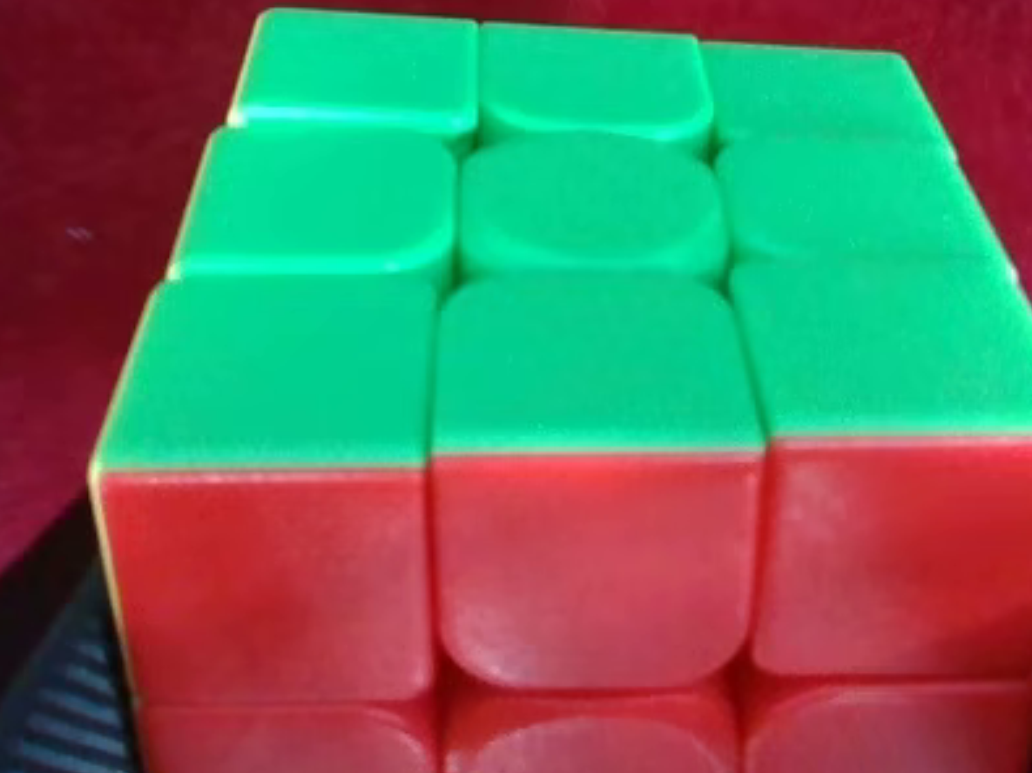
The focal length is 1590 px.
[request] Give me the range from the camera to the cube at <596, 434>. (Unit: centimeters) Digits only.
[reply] 7.9
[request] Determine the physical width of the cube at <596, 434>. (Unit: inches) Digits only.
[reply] 0.6
